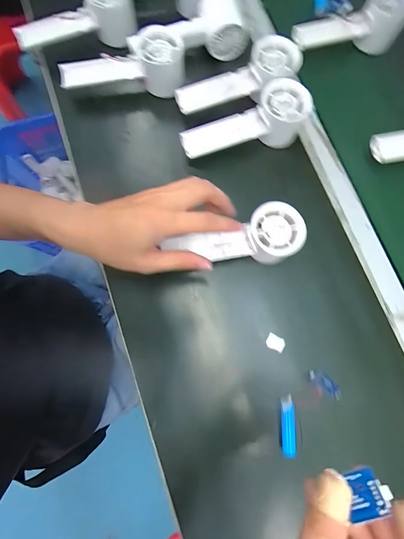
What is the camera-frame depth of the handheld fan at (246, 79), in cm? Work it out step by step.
Opposite edges: (175, 100), (300, 49)
Actual size across the view ≈ 17.3 cm
Size in pixels = sqrt((300 - 175)^2 + (100 - 49)^2) = 135 px
Focal length ≈ 270 px
Distance = focal length * actual size / size in pixels = 270 * 17.3 / 135 = 34.6 cm
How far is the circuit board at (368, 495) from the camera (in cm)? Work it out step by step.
Opposite edges: (363, 467), (371, 521)
Actual size across the view ≈ 3.1 cm
Size in pixels = sqrt((371 - 363)^2 + (521 - 467)^2) = 55 px
Distance = focal length * actual size / size in pixels = 270 * 3.1 / 55 = 15.2 cm
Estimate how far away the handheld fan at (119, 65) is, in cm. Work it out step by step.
Opposite edges: (58, 65), (183, 75)
Actual size across the view ≈ 16.6 cm
Size in pixels = sqrt((183 - 58)^2 + (75 - 65)^2) = 125 px
Distance = focal length * actual size / size in pixels = 270 * 16.6 / 125 = 35.9 cm
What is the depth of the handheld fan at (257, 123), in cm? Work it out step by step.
Opposite edges: (190, 159), (308, 91)
Actual size across the view ≈ 17.4 cm
Size in pixels = sqrt((308 - 190)^2 + (159 - 91)^2) = 136 px
Distance = focal length * actual size / size in pixels = 270 * 17.4 / 136 = 34.5 cm
